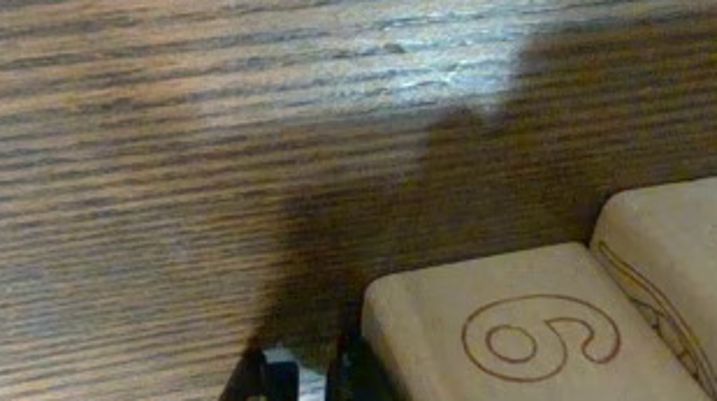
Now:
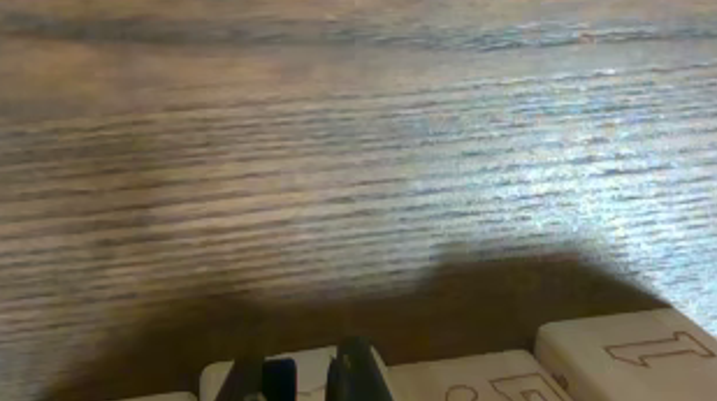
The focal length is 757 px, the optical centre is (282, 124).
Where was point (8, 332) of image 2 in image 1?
[394, 176]
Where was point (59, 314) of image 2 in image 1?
[461, 151]
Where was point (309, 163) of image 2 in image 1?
out of view
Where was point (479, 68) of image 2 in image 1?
out of view
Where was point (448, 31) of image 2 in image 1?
out of view
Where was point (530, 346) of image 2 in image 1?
out of view
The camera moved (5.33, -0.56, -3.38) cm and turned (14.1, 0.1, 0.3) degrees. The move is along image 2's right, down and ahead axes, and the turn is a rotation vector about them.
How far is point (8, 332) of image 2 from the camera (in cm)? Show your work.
In image 1: (394, 176)
Lens distortion: small
Corrected for the turn = (394, 176) rotated by (-14.1, -0.1, -0.3) degrees = (399, 370)
Disparity in x = 399 - 8 = 391 px
Pixels from centre = 399 - 282 = 117 px
Depth = (focal length * move right - pixels from centre * move ahead) / disparity = (757 * 5.33 - 117 * (-3.38)) / 391 = (4034.81 - (-395.46)) / 391 = 4430.27 / 391 = 11.3 cm
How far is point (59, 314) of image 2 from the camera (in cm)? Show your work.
In image 1: (461, 151)
Lens distortion: small
Corrected for the turn = (461, 151) rotated by (-14.1, -0.1, -0.3) degrees = (467, 342)
Disparity in x = 467 - 59 = 408 px
Pixels from centre = 467 - 282 = 185 px
Depth = (focal length * move right - pixels from centre * move ahead) / disparity = (757 * 5.33 - 185 * (-3.38)) / 408 = (4034.81 - (-625.3)) / 408 = 4660.11 / 408 = 11.4 cm
